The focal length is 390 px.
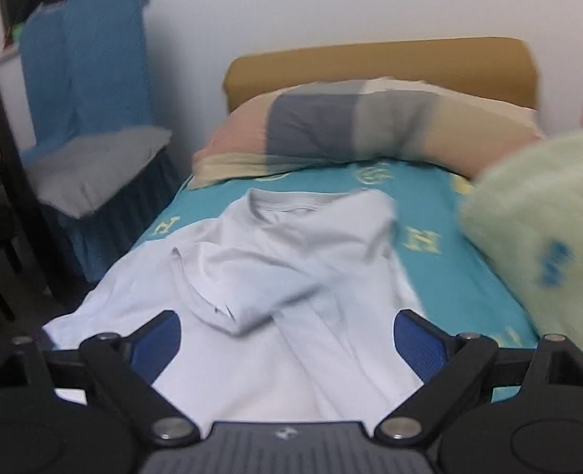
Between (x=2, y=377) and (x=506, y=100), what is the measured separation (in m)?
1.035

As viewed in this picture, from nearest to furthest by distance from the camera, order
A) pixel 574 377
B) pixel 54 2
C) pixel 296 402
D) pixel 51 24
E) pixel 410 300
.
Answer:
pixel 574 377
pixel 296 402
pixel 410 300
pixel 51 24
pixel 54 2

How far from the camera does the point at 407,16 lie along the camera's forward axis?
0.891m

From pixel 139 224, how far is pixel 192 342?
72.2 centimetres

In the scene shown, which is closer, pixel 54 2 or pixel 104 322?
pixel 104 322

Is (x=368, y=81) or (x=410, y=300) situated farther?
(x=368, y=81)

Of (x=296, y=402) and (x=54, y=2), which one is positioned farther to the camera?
(x=54, y=2)

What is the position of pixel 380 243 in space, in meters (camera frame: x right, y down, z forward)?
(0.104, 0.007, 0.452)

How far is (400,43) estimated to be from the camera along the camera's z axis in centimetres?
89.2

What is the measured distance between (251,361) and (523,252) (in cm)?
28.4

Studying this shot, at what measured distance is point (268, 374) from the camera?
12.46 inches

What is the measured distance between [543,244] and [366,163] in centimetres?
41.5

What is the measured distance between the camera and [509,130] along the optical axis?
0.605 metres

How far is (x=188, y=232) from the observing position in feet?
1.707

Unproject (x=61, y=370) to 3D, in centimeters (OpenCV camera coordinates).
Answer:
(-5.6, 3.3, 7.9)

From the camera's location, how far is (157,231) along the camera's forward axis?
24.00 inches

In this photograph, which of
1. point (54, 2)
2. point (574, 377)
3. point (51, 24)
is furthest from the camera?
point (54, 2)

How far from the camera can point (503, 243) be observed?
372mm

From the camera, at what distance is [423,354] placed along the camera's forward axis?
11.0 cm

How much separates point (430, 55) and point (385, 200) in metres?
0.585

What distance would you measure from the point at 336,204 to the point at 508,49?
29.46 inches

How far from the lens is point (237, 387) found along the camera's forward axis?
0.310 metres

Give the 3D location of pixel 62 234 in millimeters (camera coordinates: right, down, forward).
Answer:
(-550, -2, 827)
